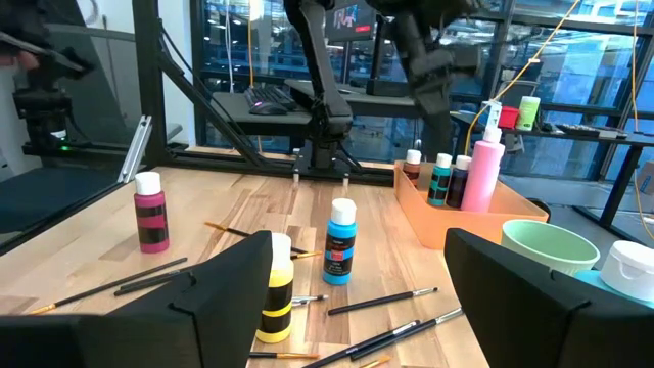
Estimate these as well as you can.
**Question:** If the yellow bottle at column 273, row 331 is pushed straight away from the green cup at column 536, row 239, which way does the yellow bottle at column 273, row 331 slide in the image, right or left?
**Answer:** left

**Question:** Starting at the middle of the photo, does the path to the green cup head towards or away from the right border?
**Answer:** towards

